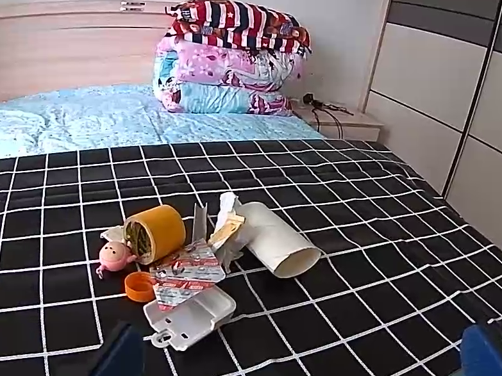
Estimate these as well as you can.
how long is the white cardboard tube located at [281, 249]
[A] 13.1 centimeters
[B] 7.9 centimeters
B
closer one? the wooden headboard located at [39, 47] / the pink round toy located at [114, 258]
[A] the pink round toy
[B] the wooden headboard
A
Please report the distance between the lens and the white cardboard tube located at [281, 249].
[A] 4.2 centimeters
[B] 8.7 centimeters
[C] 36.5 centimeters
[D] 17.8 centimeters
C
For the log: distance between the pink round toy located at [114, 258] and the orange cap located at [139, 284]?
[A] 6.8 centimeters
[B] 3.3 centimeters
B
